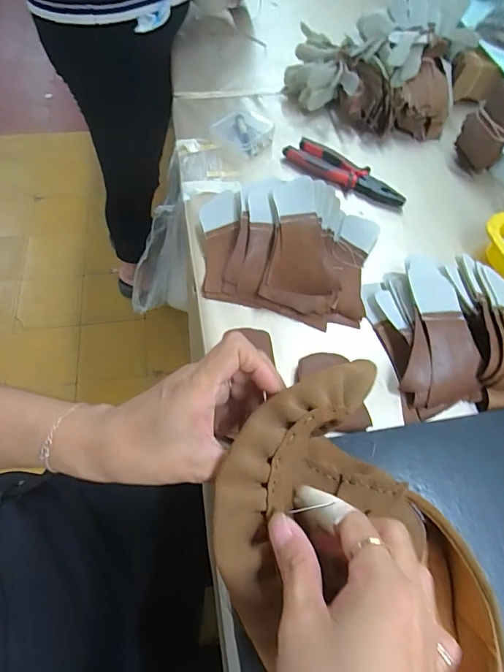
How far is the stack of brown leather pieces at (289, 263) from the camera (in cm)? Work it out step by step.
Endpoints: (201, 239), (377, 239)
True size ≈ 20.7 cm
Size in the image = 377 − 201 = 176 px
Focal length ≈ 410 px
Depth = focal length × true size ÷ size in the image = 410 × 20.7 ÷ 176 = 48.2 cm
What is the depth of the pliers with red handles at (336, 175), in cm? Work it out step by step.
Endpoints: (285, 147), (405, 199)
True size ≈ 18.7 cm
Size in the image = √((405 − 285)² + (199 − 147)²) = 131 px
Depth = focal length × true size ÷ size in the image = 410 × 18.7 ÷ 131 = 58.5 cm
